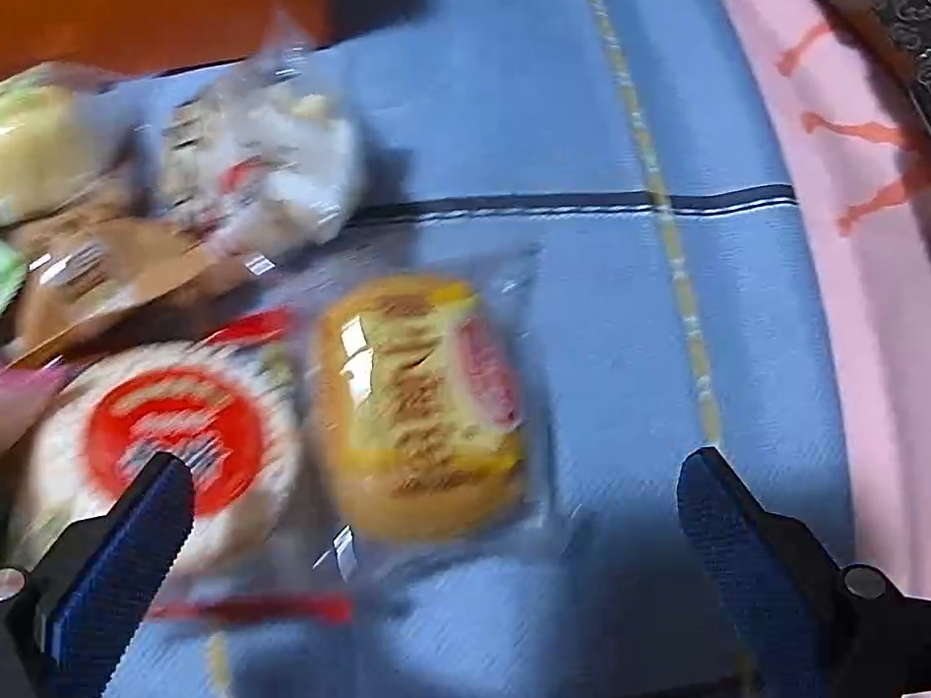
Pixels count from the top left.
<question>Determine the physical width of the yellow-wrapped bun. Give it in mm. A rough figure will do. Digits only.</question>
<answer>53</answer>
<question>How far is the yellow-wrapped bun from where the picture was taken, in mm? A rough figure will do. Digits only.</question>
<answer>141</answer>
